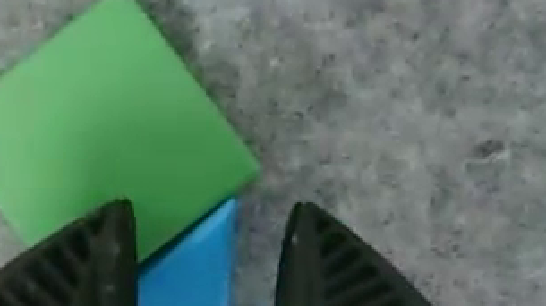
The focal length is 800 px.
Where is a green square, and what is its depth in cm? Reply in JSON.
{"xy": [99, 119], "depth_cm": 12.0}
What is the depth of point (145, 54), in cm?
11.9
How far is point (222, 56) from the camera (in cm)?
12.9
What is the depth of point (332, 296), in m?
0.10
